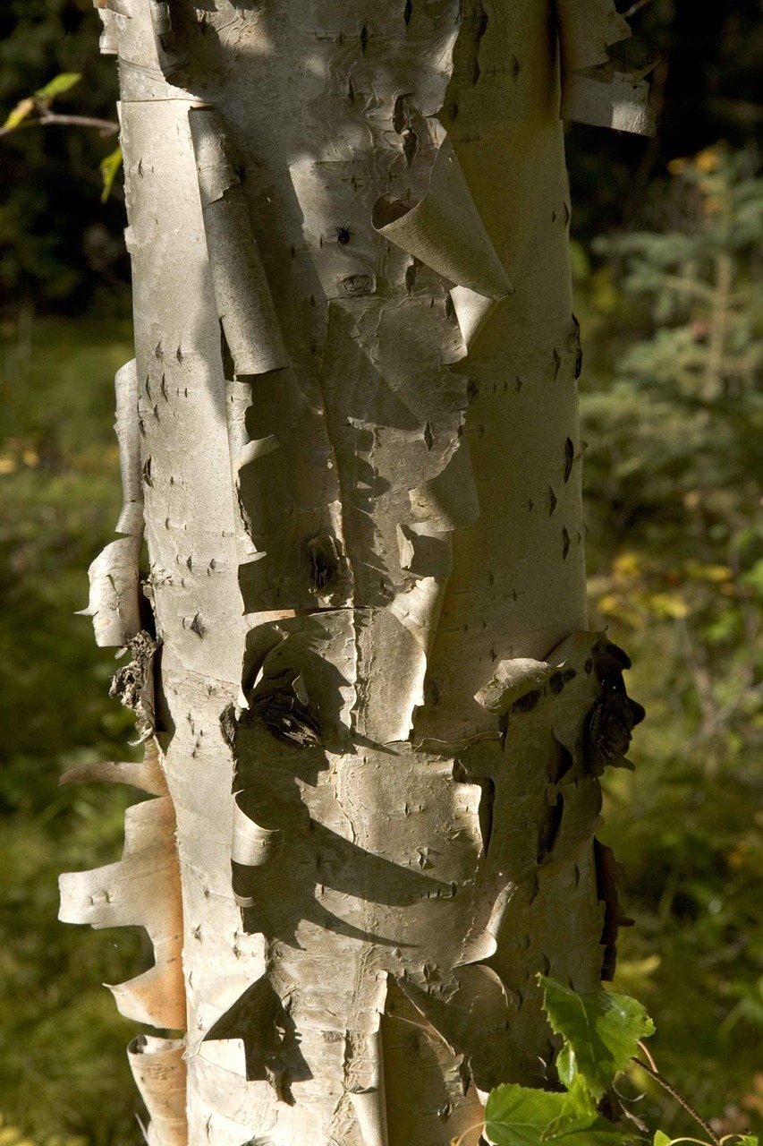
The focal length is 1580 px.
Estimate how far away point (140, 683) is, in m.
0.648
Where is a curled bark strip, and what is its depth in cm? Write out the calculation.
Position in the image: (122, 551)
Opposite edges: (113, 645), (133, 359)
Apparent size = sqrt((133 - 113)^2 + (645 - 359)^2) = 287 px
True size: about 12.0 cm
Depth = focal length * true size / apparent size = 1580 * 12.0 / 287 = 66.1 cm
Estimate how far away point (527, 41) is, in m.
0.561
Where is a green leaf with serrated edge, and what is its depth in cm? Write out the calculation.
Position in the image: (594, 1032)
Opposite edges: (545, 975), (621, 1071)
Apparent size = sqrt((621 - 545)^2 + (1071 - 975)^2) = 122 px
True size: about 4.4 cm
Depth = focal length * true size / apparent size = 1580 * 4.4 / 122 = 57.0 cm
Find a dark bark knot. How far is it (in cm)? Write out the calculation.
Position in the image: (611, 712)
Opposite edges: (599, 773), (614, 645)
Apparent size = sqrt((614 - 599)^2 + (773 - 645)^2) = 129 px
True size: about 5.2 cm
Depth = focal length * true size / apparent size = 1580 * 5.2 / 129 = 63.7 cm
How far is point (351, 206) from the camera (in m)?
0.546
